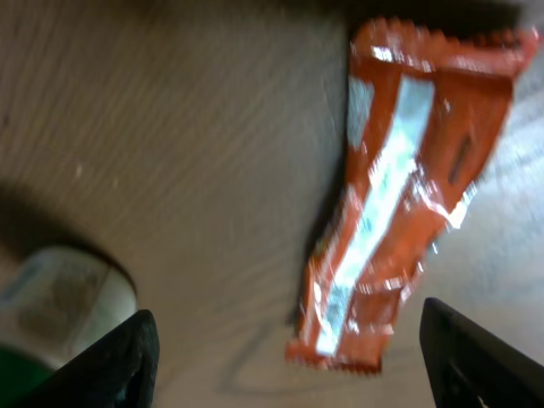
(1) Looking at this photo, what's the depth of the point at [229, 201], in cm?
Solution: Around 16.6 cm
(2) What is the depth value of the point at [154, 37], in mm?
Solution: Around 128 mm
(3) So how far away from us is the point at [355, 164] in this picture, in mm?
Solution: Around 123 mm
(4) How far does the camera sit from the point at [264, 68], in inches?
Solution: Around 5.0 in
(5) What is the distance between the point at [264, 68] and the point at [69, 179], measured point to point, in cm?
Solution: Around 11.3 cm
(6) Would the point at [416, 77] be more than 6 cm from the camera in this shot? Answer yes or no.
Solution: Yes
